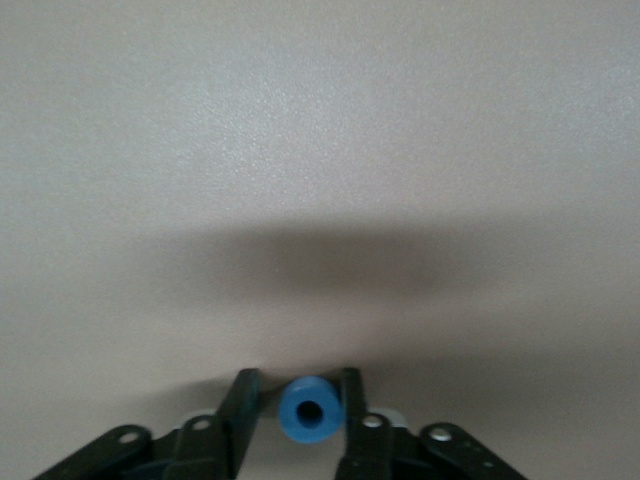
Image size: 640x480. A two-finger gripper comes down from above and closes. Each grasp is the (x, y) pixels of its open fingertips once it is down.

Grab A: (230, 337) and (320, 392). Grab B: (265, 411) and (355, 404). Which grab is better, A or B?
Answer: B

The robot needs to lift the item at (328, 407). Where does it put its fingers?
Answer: [[253, 400], [363, 402]]

